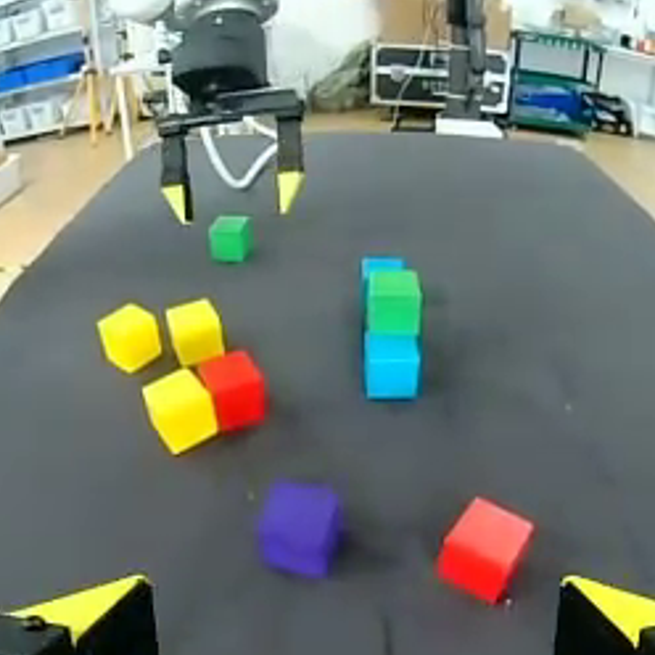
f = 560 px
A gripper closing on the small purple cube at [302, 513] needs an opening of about 3 centimetres.
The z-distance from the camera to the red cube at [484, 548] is 22 centimetres.
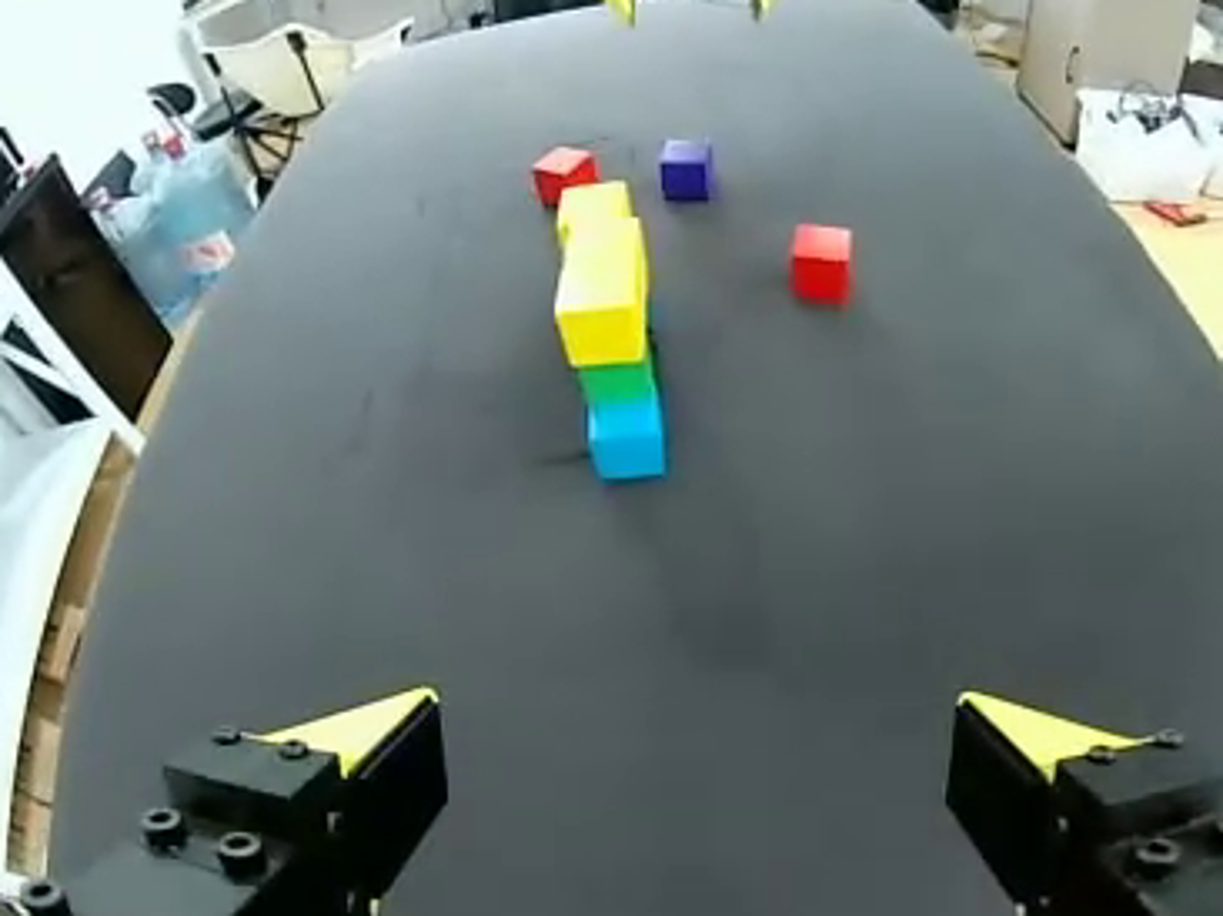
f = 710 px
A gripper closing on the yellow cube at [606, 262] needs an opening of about 3 centimetres.
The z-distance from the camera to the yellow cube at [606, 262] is 28 centimetres.
